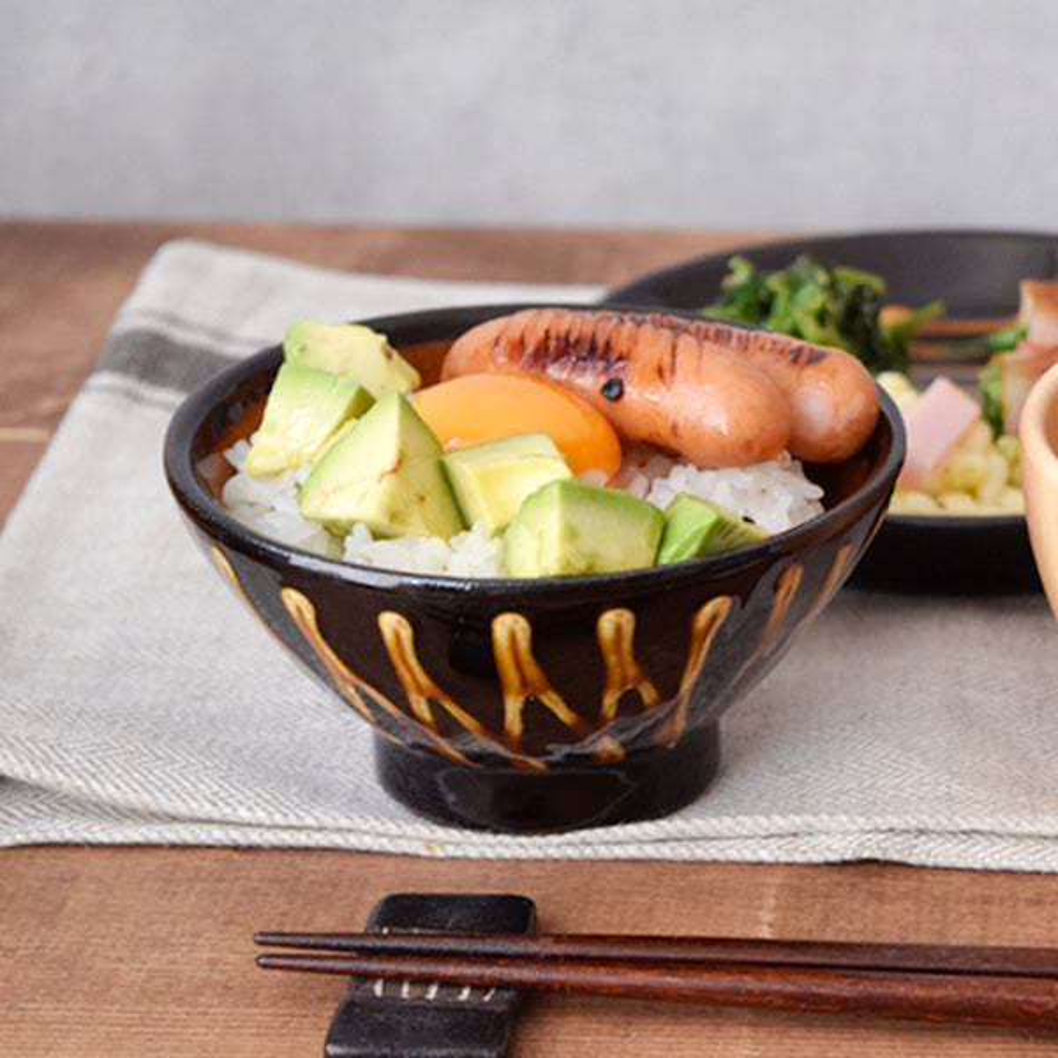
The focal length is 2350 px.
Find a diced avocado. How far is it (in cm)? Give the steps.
Pixel: (383, 478)
Opposite edges: (305, 480), (445, 478)
Size in the image = sqrt((445 - 305)**2 + (480 - 478)**2) = 140 px
Physical size ~ 2.8 cm
Distance = focal length * physical size / size in the image = 2350 * 2.8 / 140 = 47.0 cm
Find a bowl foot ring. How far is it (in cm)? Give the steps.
Pixel: (552, 787)
Opposite edges: (390, 794), (711, 780)
Size in the image = sqrt((711 - 390)**2 + (794 - 780)**2) = 321 px
Physical size ~ 6.9 cm
Distance = focal length * physical size / size in the image = 2350 * 6.9 / 321 = 50.5 cm
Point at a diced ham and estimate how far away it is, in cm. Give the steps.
Pixel: (935, 429)
Opposite edges: (907, 487), (956, 387)
Size in the image = sqrt((956 - 907)**2 + (487 - 387)**2) = 111 px
Physical size ~ 2.9 cm
Distance = focal length * physical size / size in the image = 2350 * 2.9 / 111 = 61.4 cm
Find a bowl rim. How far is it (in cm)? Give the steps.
Pixel: (448, 582)
Opposite edges: (163, 461), (882, 492)
Size in the image = sqrt((882 - 163)**2 + (492 - 461)**2) = 720 px
Physical size ~ 14.7 cm
Distance = focal length * physical size / size in the image = 2350 * 14.7 / 720 = 48.0 cm
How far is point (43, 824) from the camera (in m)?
0.512
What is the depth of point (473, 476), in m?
0.477
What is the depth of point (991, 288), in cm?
75.1
